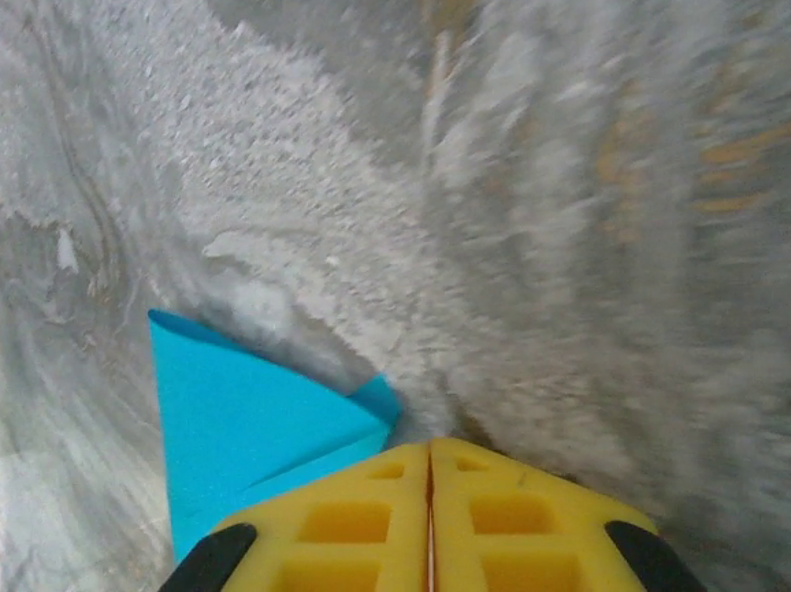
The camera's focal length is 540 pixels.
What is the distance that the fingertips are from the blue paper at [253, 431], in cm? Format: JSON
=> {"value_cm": 6}
